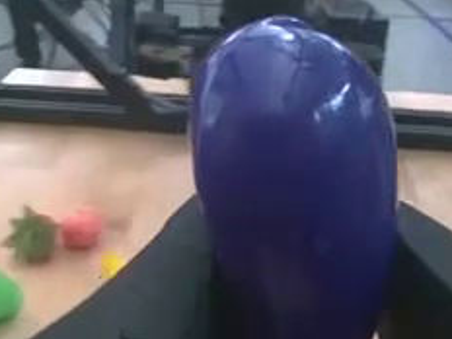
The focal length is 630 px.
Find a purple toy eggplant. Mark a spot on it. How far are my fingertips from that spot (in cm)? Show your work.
Where the fingertips would meet: at (284, 233), depth ≈ 10.9 cm
Purple toy eggplant: at (293, 123), depth ≈ 7.7 cm
Ahead = object depth − fingertip depth = 7.7 − 10.9 = -3.2 cm
Right of the fingertips ≈ -0.2 cm
Down from the fingertips ≈ -1.9 cm
Distance = √(ahead² + right² + down²) = √((-3.2)² + (-0.2)² + (-1.9)²) = 3.7 cm
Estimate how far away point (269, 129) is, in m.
0.078
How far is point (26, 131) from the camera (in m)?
0.696
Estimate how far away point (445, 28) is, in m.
4.310
